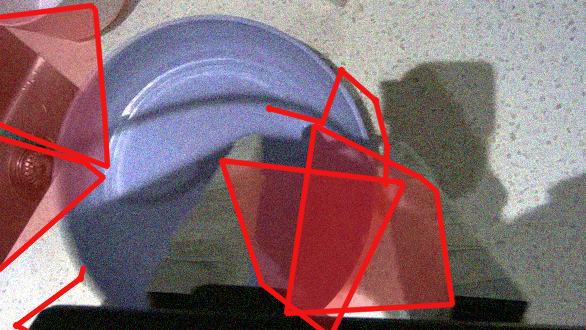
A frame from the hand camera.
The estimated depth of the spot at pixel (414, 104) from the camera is 7.5 inches.
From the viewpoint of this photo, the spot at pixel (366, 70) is 7.8 inches away.
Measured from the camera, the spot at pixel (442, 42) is 7.5 inches away.
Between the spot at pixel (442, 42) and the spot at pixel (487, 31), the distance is 1.1 inches.
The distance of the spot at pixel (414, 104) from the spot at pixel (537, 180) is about 3.3 inches.
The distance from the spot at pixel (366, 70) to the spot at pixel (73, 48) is 10.3 inches.
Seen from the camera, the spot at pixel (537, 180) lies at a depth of 6.8 inches.
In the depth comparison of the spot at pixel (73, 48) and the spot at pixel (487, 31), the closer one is the spot at pixel (487, 31).
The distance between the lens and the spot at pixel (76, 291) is 8.8 inches.
